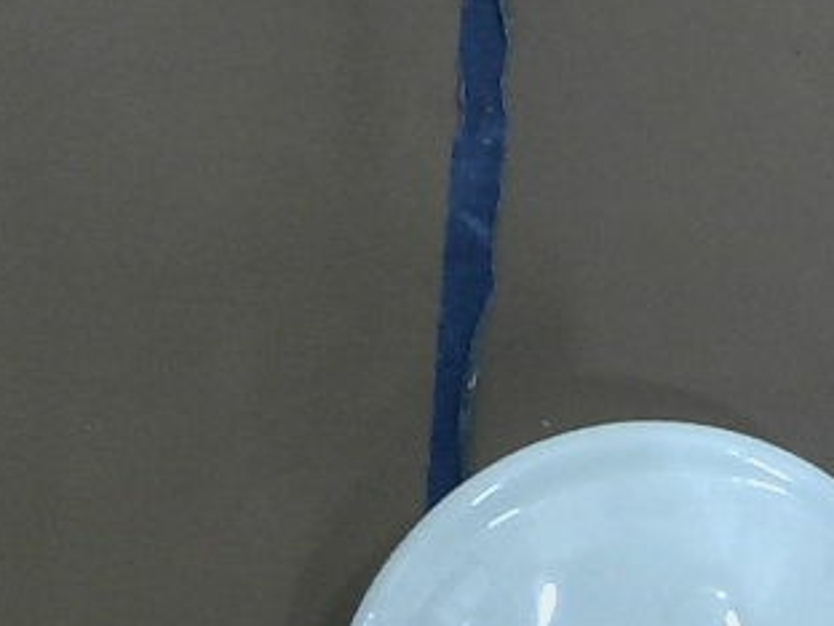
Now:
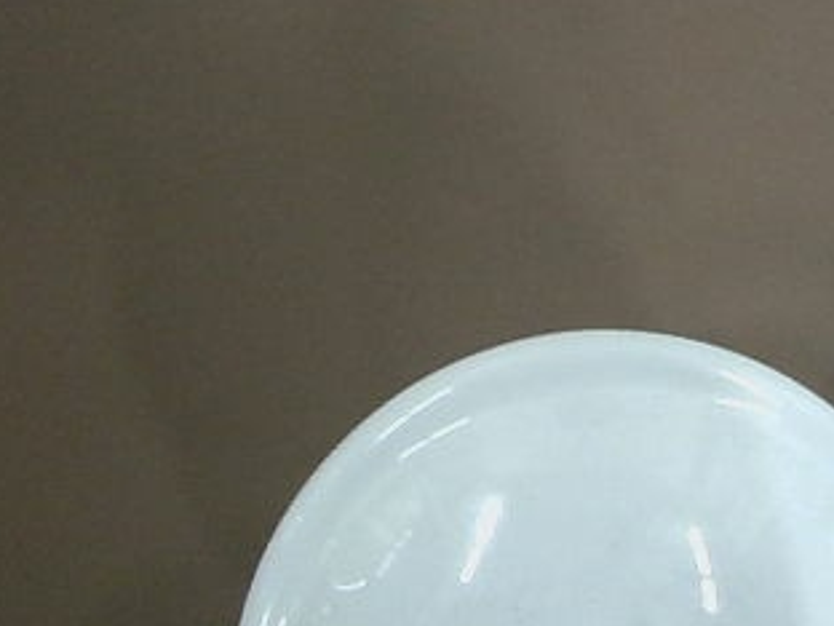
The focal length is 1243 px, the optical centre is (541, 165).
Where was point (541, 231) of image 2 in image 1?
out of view
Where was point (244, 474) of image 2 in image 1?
out of view
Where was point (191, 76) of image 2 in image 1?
out of view
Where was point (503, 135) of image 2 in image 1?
out of view
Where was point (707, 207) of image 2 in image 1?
out of view
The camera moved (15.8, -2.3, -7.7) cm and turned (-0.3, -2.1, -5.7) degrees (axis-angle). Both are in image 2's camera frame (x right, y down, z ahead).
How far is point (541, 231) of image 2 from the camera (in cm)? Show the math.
In image 1: out of view, so can't triangulate
Estimated depth: about 30.0 cm
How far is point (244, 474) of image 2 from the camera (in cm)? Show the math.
In image 1: out of view, so can't triangulate
Estimated depth: about 29.8 cm
